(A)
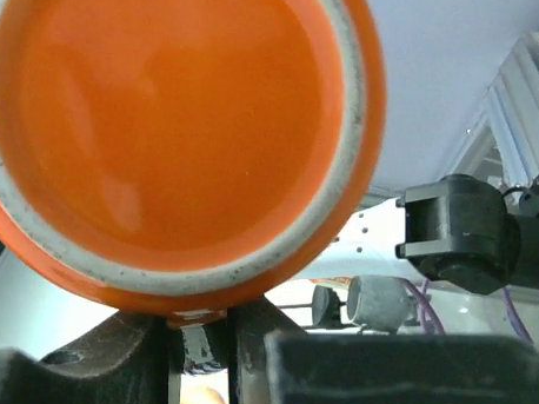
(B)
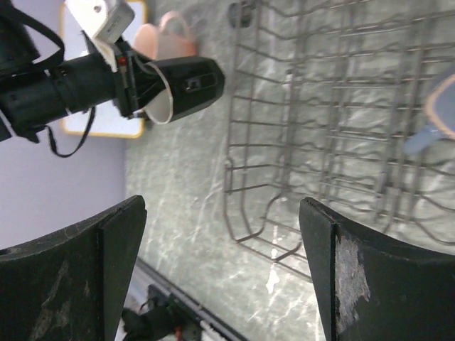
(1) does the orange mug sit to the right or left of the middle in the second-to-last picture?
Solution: left
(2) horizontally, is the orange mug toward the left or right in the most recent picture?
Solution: left
